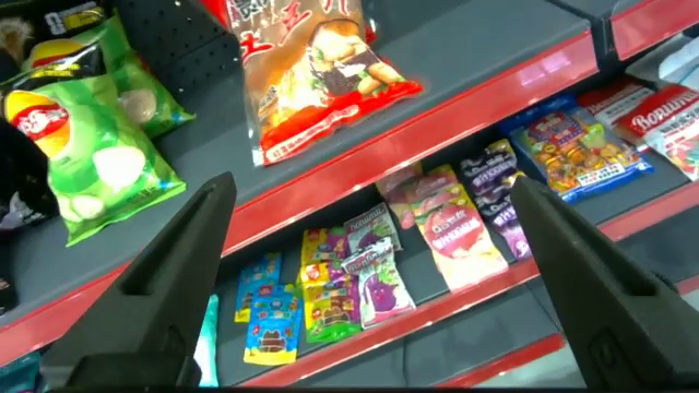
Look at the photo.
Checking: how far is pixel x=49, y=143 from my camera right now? 38.0 centimetres
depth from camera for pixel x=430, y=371 93.1 centimetres
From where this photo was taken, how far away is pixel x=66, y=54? 42.8 centimetres
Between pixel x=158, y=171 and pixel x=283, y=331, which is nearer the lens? pixel x=158, y=171
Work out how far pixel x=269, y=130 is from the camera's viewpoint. 36.7 centimetres
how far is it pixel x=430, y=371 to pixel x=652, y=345 96.7 centimetres
